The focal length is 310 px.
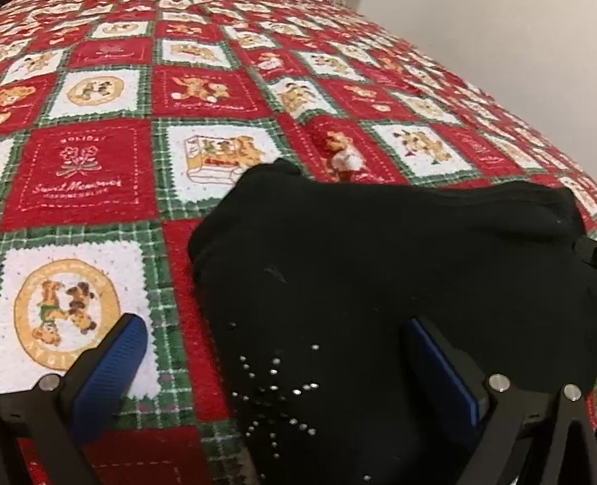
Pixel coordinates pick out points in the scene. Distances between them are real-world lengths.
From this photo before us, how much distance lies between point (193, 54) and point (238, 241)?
0.280 meters

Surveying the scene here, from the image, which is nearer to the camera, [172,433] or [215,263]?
[172,433]

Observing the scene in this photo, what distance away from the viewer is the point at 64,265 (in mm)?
109

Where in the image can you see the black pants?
[383,282]

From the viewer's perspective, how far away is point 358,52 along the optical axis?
1.510 feet

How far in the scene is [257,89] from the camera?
0.867 feet

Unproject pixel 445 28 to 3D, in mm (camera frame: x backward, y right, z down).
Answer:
(-1408, 957, -1306)

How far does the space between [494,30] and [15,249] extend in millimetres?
1996

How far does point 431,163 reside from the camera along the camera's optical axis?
0.245 metres

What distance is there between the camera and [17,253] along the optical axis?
10.1 cm

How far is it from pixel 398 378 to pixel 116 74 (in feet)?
1.045

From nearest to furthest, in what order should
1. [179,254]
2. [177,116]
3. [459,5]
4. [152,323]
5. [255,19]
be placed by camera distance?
1. [152,323]
2. [179,254]
3. [177,116]
4. [255,19]
5. [459,5]

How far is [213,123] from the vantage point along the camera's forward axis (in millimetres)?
208

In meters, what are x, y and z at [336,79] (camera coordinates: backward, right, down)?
(-0.329, 0.049, -0.194)

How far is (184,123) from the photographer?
199 millimetres

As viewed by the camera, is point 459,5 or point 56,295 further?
point 459,5

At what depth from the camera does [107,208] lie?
13.5 centimetres

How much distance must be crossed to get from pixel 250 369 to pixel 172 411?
33 millimetres
